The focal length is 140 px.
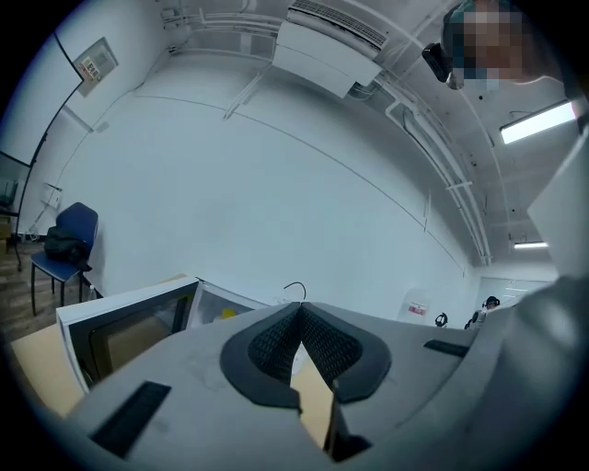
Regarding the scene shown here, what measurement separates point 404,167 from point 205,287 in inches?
87.04

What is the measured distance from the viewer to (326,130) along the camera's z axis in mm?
1142

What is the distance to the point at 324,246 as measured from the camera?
1.036 m

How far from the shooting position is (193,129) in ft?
2.665

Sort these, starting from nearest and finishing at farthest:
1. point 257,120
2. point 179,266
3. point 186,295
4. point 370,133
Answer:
point 186,295 → point 179,266 → point 257,120 → point 370,133

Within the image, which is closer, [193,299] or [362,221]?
[193,299]

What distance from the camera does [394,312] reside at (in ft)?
3.996

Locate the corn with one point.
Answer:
[226,314]

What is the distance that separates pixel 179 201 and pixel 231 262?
0.563 metres

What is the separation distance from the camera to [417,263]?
1.363m

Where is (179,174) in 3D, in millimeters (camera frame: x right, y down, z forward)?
(-847, -432, 777)

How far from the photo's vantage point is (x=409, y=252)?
1326 millimetres

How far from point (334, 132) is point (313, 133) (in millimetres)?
253

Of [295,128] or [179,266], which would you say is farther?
[295,128]

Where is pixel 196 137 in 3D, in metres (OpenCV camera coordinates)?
(-0.788, -0.762, 0.819)

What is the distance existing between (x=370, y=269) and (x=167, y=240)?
1.600m

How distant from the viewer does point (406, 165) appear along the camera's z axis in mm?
1446

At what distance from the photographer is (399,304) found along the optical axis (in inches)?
49.13
